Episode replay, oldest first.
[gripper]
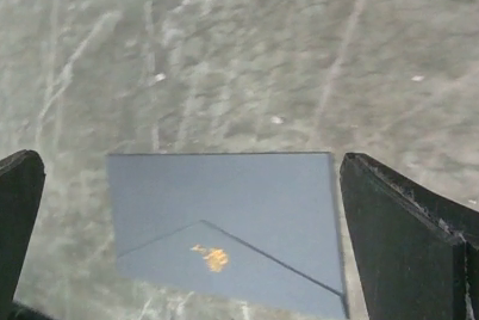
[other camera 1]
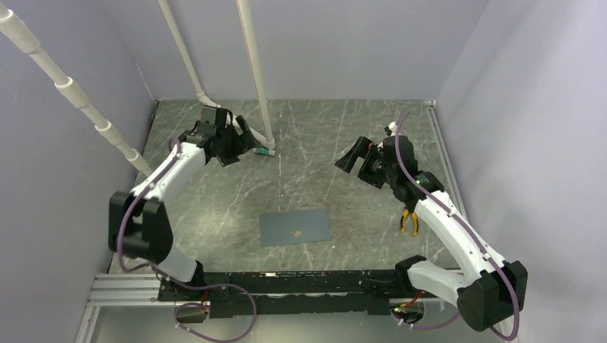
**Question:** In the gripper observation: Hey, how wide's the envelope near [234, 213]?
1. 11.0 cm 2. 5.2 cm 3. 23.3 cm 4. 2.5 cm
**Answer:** 1

